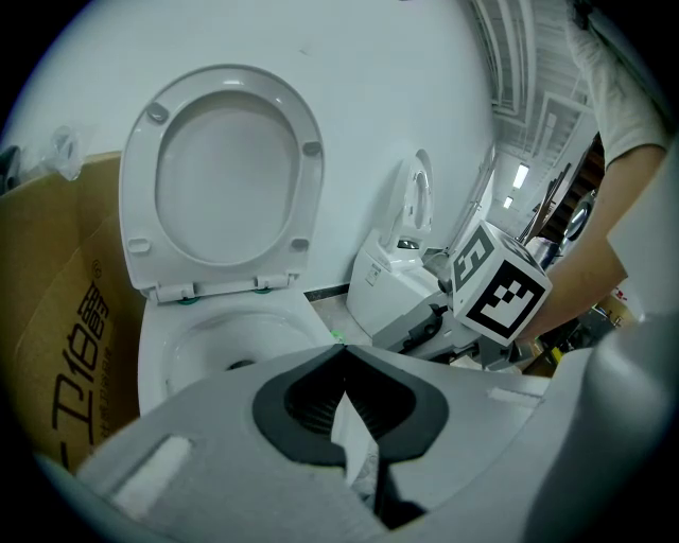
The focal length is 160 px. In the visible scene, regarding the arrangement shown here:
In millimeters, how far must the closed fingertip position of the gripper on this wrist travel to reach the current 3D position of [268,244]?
271

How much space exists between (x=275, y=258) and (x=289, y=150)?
8.63 inches

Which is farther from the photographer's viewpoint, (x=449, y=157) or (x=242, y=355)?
(x=449, y=157)

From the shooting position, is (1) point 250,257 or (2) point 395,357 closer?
(2) point 395,357

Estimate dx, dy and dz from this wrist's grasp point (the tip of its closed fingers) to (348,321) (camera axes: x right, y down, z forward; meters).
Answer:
(0.041, 0.273, 0.825)

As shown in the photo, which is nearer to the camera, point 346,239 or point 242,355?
point 242,355

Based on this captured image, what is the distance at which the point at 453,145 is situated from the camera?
3.138 feet

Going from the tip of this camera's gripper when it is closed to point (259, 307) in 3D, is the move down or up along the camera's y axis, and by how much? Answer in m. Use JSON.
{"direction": "down", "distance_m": 0.034}

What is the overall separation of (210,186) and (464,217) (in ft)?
10.281

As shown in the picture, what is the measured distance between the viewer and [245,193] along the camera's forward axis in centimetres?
24.6

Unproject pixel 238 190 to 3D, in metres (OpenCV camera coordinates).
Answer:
(-0.179, -0.136, 0.235)

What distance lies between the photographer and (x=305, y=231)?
0.340 m

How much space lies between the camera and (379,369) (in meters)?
0.070

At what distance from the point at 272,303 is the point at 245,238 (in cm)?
15.6

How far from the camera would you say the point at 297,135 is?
236 millimetres

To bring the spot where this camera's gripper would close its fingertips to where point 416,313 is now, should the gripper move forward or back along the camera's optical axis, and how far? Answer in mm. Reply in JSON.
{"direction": "forward", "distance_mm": 84}

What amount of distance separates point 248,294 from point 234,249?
0.372 ft

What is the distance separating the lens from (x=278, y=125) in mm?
216

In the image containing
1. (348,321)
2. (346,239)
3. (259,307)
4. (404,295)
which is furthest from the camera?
(348,321)

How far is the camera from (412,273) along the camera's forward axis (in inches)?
32.98

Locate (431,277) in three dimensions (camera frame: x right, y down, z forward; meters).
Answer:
(0.548, 0.056, 0.887)

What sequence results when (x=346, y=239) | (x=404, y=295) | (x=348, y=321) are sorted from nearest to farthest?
(x=404, y=295) < (x=346, y=239) < (x=348, y=321)

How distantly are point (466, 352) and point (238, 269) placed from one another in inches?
15.10

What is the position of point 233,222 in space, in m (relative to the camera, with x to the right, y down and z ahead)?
(-0.194, -0.084, 0.254)

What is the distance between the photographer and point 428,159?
73.4cm

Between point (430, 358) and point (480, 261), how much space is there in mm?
110

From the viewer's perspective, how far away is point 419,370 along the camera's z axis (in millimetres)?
67
